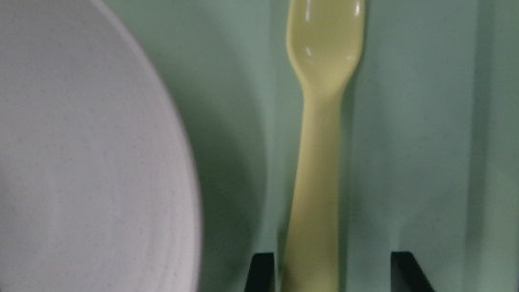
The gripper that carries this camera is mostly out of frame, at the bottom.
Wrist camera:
The plate at pixel x=98, y=223 is located 3.5 in from the end effector's fingertips.
Measured from the fingertips, the fork is 3.7 in away.
